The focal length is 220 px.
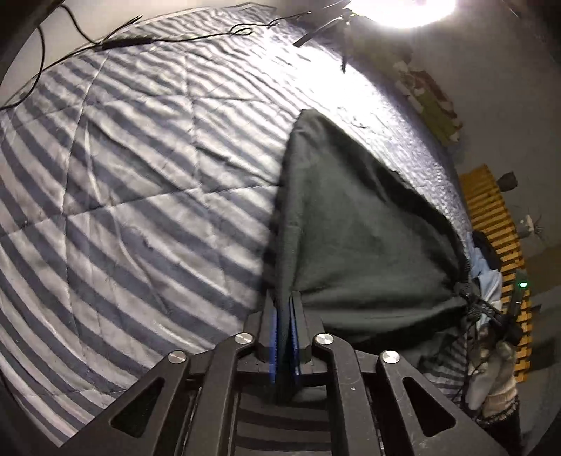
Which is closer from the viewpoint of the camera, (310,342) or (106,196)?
(310,342)

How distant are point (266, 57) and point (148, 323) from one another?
14.90 inches

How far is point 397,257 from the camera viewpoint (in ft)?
0.75

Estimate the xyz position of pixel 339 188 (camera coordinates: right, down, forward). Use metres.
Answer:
(0.059, -0.048, 0.215)

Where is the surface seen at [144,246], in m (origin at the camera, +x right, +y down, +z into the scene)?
(-0.089, 0.008, 0.118)

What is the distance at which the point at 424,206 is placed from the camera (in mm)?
276

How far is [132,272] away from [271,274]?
9.9 cm

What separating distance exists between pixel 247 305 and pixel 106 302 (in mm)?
98

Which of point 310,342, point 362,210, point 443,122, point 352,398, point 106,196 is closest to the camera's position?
point 352,398

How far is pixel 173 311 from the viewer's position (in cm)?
11.7

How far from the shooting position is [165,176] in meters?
0.13

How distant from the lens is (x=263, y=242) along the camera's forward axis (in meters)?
0.16

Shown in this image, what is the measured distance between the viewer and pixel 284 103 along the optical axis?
0.23m

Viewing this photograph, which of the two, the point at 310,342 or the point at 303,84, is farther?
the point at 303,84

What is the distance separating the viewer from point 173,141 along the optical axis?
0.14 m

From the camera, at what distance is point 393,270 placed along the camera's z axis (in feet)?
0.71

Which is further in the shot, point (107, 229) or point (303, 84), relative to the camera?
point (303, 84)

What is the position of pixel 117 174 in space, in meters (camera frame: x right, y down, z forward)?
(-0.115, -0.043, 0.113)

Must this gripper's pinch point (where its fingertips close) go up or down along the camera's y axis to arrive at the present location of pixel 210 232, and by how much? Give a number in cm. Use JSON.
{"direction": "up", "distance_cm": 3.7}

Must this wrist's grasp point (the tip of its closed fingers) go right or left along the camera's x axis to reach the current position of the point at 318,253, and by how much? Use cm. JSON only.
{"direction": "right", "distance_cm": 3.2}

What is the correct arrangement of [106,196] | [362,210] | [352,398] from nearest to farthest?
[352,398] < [106,196] < [362,210]

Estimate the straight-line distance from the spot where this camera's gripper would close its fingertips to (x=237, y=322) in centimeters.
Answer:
4.0

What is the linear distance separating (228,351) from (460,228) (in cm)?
82.8

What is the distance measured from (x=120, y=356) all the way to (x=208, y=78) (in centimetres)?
26.6

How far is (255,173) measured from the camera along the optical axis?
175 millimetres

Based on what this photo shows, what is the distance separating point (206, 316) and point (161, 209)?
0.256ft

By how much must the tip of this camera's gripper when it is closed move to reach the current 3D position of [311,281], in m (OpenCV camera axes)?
(0.023, 0.002, 0.038)
